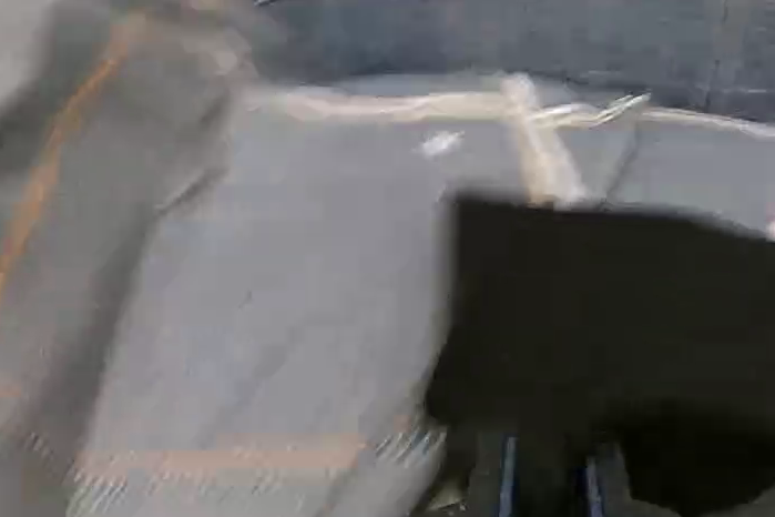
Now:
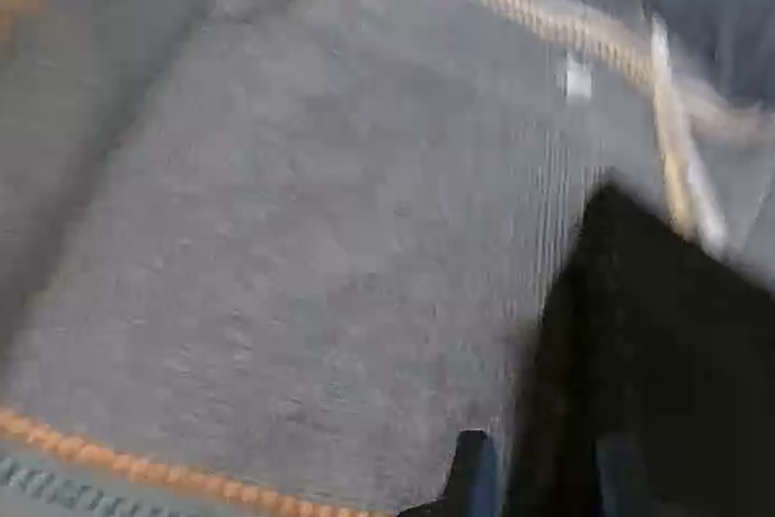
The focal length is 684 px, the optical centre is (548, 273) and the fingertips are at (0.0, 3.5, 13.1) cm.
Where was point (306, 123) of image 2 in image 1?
[244, 241]
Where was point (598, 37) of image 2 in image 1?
[463, 106]
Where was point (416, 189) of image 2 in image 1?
[342, 253]
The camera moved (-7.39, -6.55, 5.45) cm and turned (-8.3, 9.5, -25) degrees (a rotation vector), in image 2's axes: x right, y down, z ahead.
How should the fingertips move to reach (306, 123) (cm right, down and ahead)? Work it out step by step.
Same point in image 1: (244, 241)
Lens distortion: too large to triangulate
Depth by eye ≈ 16.3 cm
Right of the camera ≈ -6.1 cm
Down from the camera ≈ -3.8 cm
Offset = (right, down, depth) − fingertips = (-6.1, -3.8, 16.3) − (0.0, 3.5, 13.1) = (-6.1, -7.3, 3.2) cm
If I closed now, would that point be between the fingertips? no
